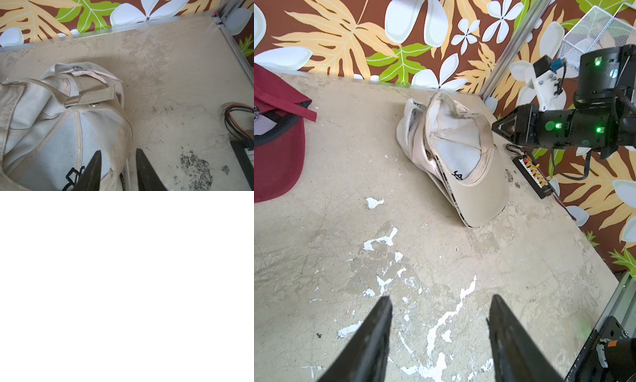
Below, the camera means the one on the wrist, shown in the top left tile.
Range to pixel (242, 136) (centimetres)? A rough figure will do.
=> 19cm.
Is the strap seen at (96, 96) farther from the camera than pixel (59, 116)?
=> No.
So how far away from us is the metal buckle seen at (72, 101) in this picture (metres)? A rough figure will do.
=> 0.13m.
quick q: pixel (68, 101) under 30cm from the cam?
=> Yes.
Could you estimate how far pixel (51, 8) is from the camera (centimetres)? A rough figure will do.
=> 27cm.
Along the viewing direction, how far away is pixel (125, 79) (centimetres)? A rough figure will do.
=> 26cm.
